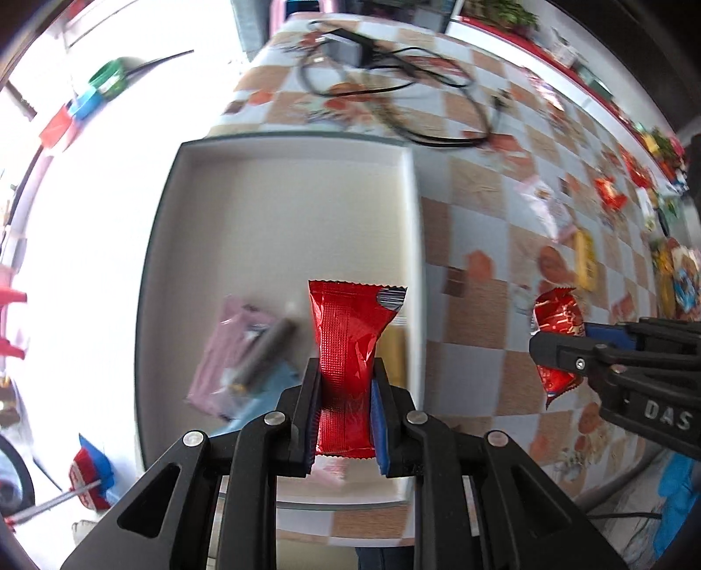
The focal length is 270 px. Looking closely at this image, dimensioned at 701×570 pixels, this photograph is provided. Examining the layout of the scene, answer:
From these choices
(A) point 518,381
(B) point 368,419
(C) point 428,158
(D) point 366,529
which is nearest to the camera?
(B) point 368,419

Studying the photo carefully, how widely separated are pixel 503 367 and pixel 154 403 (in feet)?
1.012

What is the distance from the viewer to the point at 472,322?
215 millimetres

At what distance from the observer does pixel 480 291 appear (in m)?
0.220

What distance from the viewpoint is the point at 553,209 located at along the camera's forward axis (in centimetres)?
22.1

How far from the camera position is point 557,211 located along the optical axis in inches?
8.72

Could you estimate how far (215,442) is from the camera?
6.9cm

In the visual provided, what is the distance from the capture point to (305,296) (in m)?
0.205

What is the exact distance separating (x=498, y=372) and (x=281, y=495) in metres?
0.211

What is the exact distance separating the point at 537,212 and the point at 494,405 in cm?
21.1

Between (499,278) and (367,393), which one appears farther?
(499,278)

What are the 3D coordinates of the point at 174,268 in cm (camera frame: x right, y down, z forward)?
(-14.8, -2.7, 20.0)

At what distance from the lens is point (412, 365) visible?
0.181 metres

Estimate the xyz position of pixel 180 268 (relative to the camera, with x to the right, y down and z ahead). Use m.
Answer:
(-0.141, -0.027, 0.201)

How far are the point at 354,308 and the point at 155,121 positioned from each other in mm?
380

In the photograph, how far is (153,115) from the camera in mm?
239

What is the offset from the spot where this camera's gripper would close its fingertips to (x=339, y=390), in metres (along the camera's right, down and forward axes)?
(-0.001, 0.001, -0.029)

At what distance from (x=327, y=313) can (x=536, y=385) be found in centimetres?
23.9

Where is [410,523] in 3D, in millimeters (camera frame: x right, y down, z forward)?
(61, 206, 178)

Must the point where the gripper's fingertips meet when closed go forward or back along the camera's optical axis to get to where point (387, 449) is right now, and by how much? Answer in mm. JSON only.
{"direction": "back", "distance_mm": 61}

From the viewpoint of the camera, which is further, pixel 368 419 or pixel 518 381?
pixel 518 381

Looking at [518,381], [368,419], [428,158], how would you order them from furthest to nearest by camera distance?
[428,158] → [518,381] → [368,419]

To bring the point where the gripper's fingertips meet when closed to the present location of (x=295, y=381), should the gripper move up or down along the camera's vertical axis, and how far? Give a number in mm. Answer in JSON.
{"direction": "down", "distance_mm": 24}

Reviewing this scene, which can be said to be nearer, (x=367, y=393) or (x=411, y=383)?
(x=367, y=393)

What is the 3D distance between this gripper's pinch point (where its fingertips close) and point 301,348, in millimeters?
74

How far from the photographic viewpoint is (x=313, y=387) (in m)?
0.094
